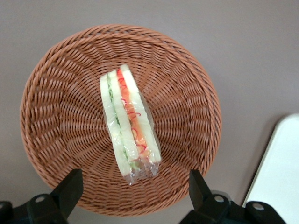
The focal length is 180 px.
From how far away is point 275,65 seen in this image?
306 millimetres

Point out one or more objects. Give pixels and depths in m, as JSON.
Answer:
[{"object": "basket", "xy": [56, 117], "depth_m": 0.299}, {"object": "sandwich", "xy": [128, 126], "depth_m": 0.214}]

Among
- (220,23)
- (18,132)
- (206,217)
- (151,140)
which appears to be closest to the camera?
(206,217)

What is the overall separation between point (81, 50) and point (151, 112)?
0.14 metres

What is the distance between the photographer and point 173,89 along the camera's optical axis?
0.965 ft

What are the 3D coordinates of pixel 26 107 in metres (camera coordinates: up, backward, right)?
(0.010, -0.252, -0.174)

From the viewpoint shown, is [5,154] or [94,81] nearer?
[94,81]

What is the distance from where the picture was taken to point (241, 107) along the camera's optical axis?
32.0 centimetres

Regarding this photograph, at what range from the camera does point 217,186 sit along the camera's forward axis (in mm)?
352

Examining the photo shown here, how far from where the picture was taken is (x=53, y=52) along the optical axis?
238mm

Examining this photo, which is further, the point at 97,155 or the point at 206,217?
the point at 97,155

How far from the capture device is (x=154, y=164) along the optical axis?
0.20 metres

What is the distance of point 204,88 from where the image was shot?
0.25 metres

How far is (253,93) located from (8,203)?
1.145 ft

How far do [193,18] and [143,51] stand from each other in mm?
103

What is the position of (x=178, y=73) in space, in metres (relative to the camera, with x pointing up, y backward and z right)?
(0.061, -0.271, 0.042)

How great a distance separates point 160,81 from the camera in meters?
0.29

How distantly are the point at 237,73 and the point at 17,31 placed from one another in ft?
1.18
